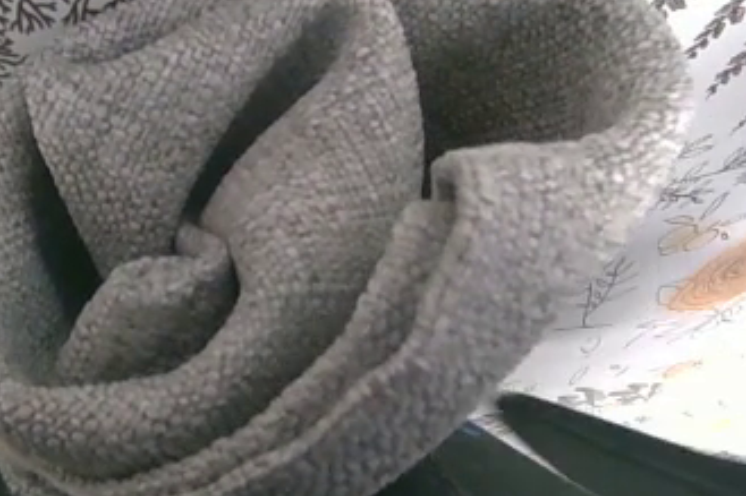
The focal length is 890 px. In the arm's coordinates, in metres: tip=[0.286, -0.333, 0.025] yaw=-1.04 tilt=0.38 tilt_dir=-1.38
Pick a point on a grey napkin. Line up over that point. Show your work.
Grey napkin: pixel (280, 204)
Where the gripper would land: (235, 314)
Gap right in the picture ≈ -0.004 m
Gap up in the picture ≈ 0.068 m
Picture right, in the arm's axes = (cos(yaw), sin(yaw)) = (cos(-1.04), sin(-1.04)) = (0.506, -0.862)
Picture up, in the arm's axes = (-sin(yaw), cos(yaw)) = (0.862, 0.506)
Move = gap right × picture right + gap up × picture up = -0.004 × (0.506, -0.862) + 0.068 × (0.862, 0.506) = (0.057, 0.038) m
New position = tip + move = (0.286, -0.333) + (0.057, 0.038) = (0.343, -0.295) m
Length of the move = √(0.057² + 0.038²) = 0.069 m
Lined up to begin with (within 0.02 m)? 0.069 ≥ 0.02, so no
